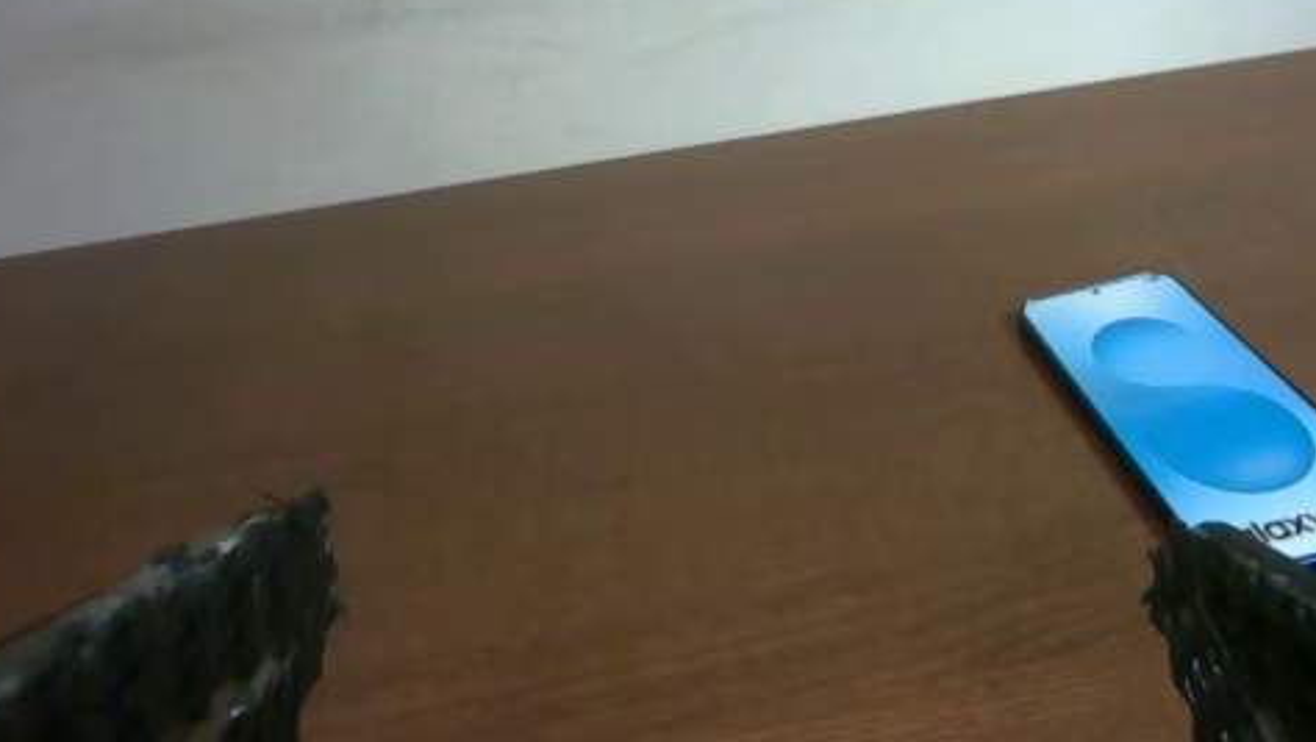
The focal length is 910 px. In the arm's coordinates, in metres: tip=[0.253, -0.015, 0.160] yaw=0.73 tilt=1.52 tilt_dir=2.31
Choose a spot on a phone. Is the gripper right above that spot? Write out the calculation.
Phone: at (1228, 418)
Going straight down, the gripper lands: below the picture
Offset right in the picture ≈ 0.152 m
Offset up in the picture ≈ 0.193 m
Picture right, in the arm's axes = (cos(yaw), sin(yaw)) = (cos(0.73), sin(0.73)) = (0.745, 0.667)
Picture up, in the arm's axes = (-sin(yaw), cos(yaw)) = (-0.667, 0.745)
Move = offset right × picture right + offset up × picture up = 0.152 × (0.745, 0.667) + 0.193 × (-0.667, 0.745) = (-0.015, 0.245) m
Goal = tip + move = (0.253, -0.015) + (-0.015, 0.245) = (0.238, 0.230) m
Distance to move = √((-0.015)² + 0.245²) = 0.245 m
Lined up (within 0.02 m)? 0.245 ≥ 0.02, so no
